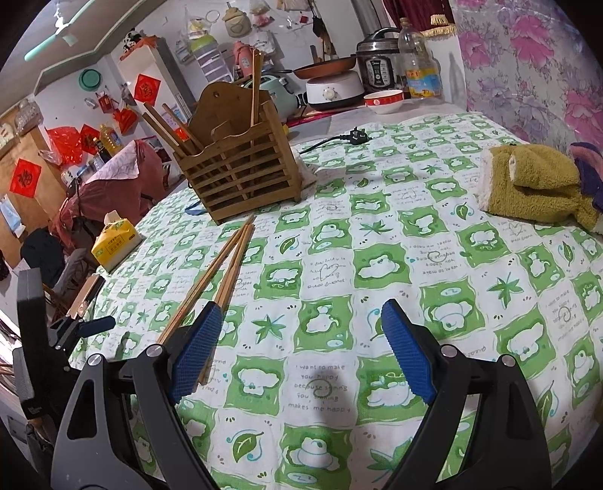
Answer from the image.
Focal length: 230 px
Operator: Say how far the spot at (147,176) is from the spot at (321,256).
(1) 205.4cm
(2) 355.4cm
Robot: 1
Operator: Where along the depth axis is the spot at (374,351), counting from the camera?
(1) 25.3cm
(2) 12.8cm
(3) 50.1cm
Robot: 2
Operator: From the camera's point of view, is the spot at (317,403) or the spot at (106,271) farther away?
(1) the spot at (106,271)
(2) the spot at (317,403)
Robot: 1
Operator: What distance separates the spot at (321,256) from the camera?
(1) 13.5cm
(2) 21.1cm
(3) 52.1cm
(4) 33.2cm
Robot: 2
